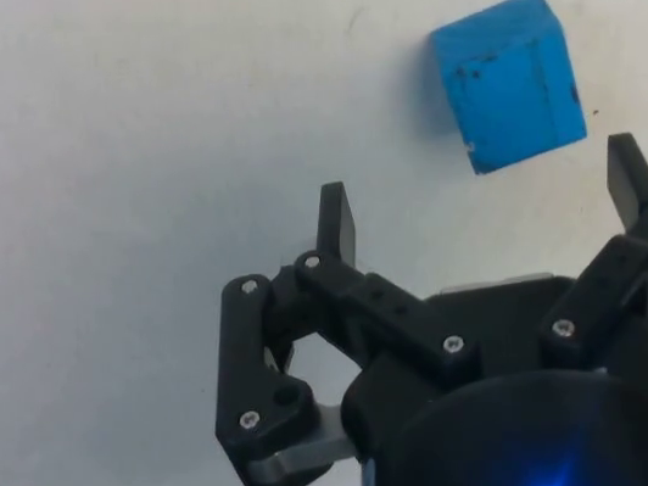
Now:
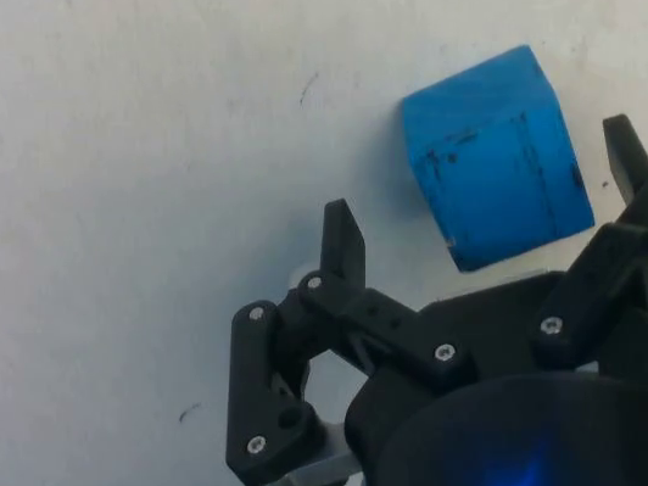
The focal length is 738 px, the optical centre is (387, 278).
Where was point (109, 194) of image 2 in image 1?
[182, 106]
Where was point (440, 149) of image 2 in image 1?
[467, 66]
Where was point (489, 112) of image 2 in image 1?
[507, 39]
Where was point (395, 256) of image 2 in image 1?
[417, 170]
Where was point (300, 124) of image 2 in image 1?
[346, 51]
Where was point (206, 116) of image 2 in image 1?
[269, 41]
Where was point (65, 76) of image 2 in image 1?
[155, 1]
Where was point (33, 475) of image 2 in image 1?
[93, 360]
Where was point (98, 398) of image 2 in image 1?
[156, 291]
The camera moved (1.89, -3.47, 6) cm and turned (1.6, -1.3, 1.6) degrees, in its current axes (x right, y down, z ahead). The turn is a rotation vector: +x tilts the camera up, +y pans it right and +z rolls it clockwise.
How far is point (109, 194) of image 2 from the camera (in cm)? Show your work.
Match in image 1: (182, 106)
Lens distortion: small
With the camera's turn undone = (182, 106) rotated by (-1.6, 1.3, -1.6) degrees = (197, 134)
Shift in x = 197 - 109 = 88 px
Pixels from centre = 197 - 387 = -190 px
Depth = (focal length × move right - pixels from centre × move ahead) / shift = (738 × 1.89 - (-190) × 6) / 88 = (1394.82 - (-1140)) / 88 = 2534.82 / 88 = 28.8 cm
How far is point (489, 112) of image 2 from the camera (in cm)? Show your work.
Match in image 1: (507, 39)
Lens distortion: small
With the camera's turn undone = (507, 39) rotated by (-1.6, 1.3, -1.6) degrees = (517, 57)
Shift in y = 57 - 112 = -55 px
Pixels from centre = 57 - 278 = -221 px
Depth = (focal length × move down - pixels from centre × move ahead) / shift = (738 × (-3.47) - (-221) × 6) / (-55) = (-2560.86 - (-1326)) / (-55) = -1234.86 / (-55) = 22.5 cm
